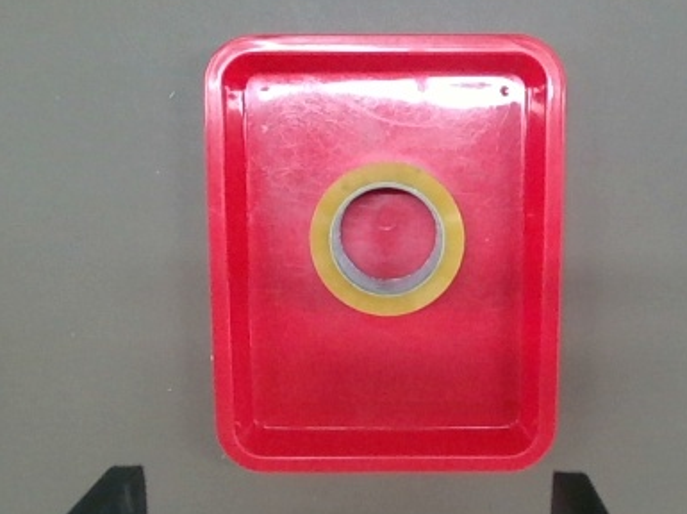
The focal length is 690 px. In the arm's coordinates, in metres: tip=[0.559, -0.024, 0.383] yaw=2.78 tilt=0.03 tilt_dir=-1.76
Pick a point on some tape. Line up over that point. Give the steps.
Tape: pixel (386, 297)
Spot straight below the gripper: (385, 269)
Error right in the picture ~ 0.002 m
Error up in the picture ~ -0.013 m
Picture right, in the arm's axes = (cos(yaw), sin(yaw)) = (cos(2.78), sin(2.78)) = (-0.935, 0.354)
Picture up, in the arm's axes = (-sin(yaw), cos(yaw)) = (-0.354, -0.935)
Move = error right * picture right + error up * picture up = 0.002 * (-0.935, 0.354) + (-0.013) * (-0.354, -0.935) = (0.003, 0.013) m
Target = tip + move = (0.559, -0.024) + (0.003, 0.013) = (0.562, -0.011) m
Distance to move = sqrt(0.003**2 + 0.013**2) = 0.013 m
Already lined up (within 0.02 m)? 0.013 < 0.02, so yes
